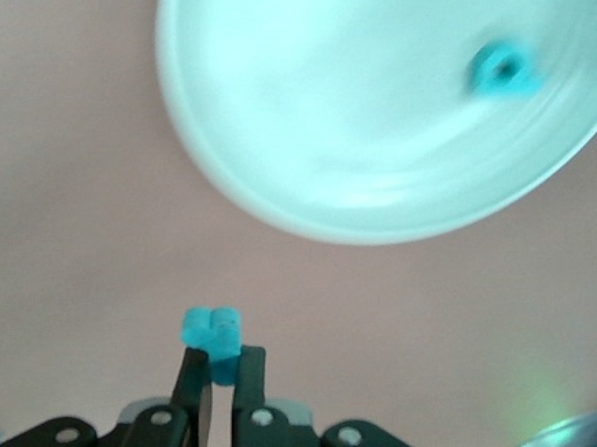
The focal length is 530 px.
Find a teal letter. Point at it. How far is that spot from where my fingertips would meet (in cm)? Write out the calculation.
Where the fingertips would meet: pixel (227, 379), depth ≈ 16.4 cm
Teal letter: pixel (210, 333), depth ≈ 14.9 cm
Ahead = object depth - fingertip depth = 14.9 - 16.4 = -1.5 cm
Right of the fingertips ≈ -0.4 cm
Down from the fingertips ≈ -1.8 cm
Total distance = √(ahead² + right² + down²) = √((-1.5)² + (-0.4)² + (-1.8)²) = 2.4 cm
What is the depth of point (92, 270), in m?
0.309
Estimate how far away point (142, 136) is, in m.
0.256
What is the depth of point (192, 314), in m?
0.155
